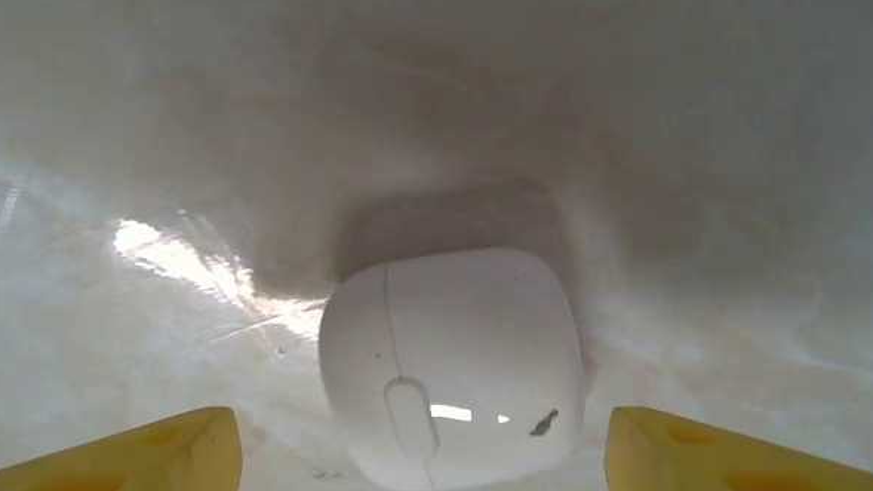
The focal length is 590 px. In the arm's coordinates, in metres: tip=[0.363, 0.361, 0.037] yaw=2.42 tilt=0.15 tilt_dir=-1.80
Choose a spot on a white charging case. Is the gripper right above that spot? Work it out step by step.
White charging case: pixel (451, 353)
Spot straight below the gripper: (425, 417)
Error right in the image: about 0.004 m
Error up in the image: about 0.013 m
Image right, in the arm's axes = (cos(yaw), sin(yaw)) = (cos(2.42), sin(2.42)) = (-0.751, 0.661)
Image up, in the arm's axes = (-sin(yaw), cos(yaw)) = (-0.661, -0.751)
Move = error right * image right + error up * image up = 0.004 * (-0.751, 0.661) + 0.013 * (-0.661, -0.751) = (-0.012, -0.007) m
New position = tip + move = (0.363, 0.361) + (-0.012, -0.007) = (0.351, 0.354) m
Distance to move = sqrt((-0.012)^2 + (-0.007)^2) = 0.014 m
Lined up (within 0.02 m)? 0.014 < 0.02, so yes
